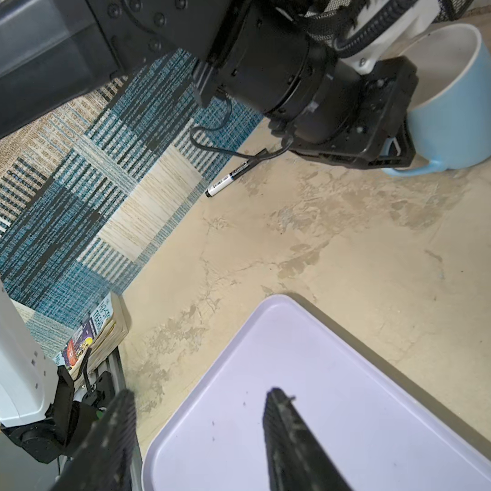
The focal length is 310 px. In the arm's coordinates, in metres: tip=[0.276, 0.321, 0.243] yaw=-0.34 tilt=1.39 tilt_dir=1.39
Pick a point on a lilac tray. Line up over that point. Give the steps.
Lilac tray: pixel (405, 463)
Going straight down, the gripper lands: below the image
Offset right in the image ≈ 0.009 m
Offset up in the image ≈ 0.028 m
Image right, in the arm's axes = (cos(yaw), sin(yaw)) = (cos(-0.34), sin(-0.34)) = (0.943, -0.333)
Image up, in the arm's axes = (-sin(yaw), cos(yaw)) = (0.333, 0.943)
Move = offset right · image right + offset up · image up = 0.009 · (0.943, -0.333) + 0.028 · (0.333, 0.943) = (0.018, 0.023) m
New position = tip + move = (0.276, 0.321) + (0.018, 0.023) = (0.294, 0.344) m
Length of the move = √(0.018² + 0.023²) = 0.029 m
Lined up to begin with (within 0.02 m)? 0.029 ≥ 0.02, so no
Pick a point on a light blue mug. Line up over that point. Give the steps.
Light blue mug: pixel (457, 110)
Going straight down, the gripper lands: below the image
Offset right in the image ≈ 0.172 m
Offset up in the image ≈ 0.220 m
Image right, in the arm's axes = (cos(yaw), sin(yaw)) = (cos(-0.34), sin(-0.34)) = (0.943, -0.333)
Image up, in the arm's axes = (-sin(yaw), cos(yaw)) = (0.333, 0.943)
Move = offset right · image right + offset up · image up = 0.172 · (0.943, -0.333) + 0.220 · (0.333, 0.943) = (0.235, 0.150) m
New position = tip + move = (0.276, 0.321) + (0.235, 0.150) = (0.511, 0.471) m
Length of the move = √(0.235² + 0.150²) = 0.279 m
Lined up to begin with (within 0.02 m)? 0.279 ≥ 0.02, so no
